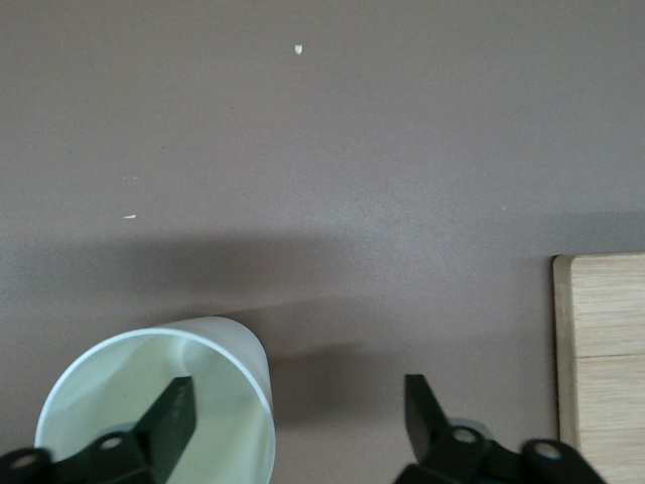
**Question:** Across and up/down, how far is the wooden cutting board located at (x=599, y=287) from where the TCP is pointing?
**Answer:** right 6.0 inches and up 1.3 inches

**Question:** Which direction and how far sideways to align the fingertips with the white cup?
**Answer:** left 2.9 inches

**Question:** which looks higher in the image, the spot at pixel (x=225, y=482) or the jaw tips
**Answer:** the jaw tips

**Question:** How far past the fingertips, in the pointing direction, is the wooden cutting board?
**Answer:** 1.5 inches

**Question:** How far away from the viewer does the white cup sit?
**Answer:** 6.1 inches

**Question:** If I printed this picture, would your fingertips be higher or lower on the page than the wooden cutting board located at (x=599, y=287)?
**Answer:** lower

